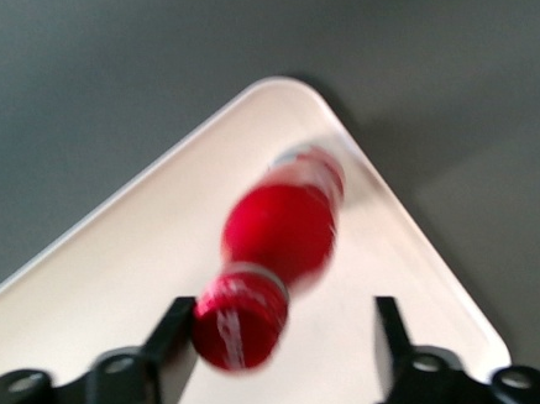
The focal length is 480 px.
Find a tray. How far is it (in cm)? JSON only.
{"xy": [94, 279], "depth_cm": 34.3}
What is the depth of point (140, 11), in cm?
31.2
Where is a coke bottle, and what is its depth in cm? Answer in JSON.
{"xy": [266, 258], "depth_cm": 16.1}
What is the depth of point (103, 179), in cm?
33.3
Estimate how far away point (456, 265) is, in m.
0.324
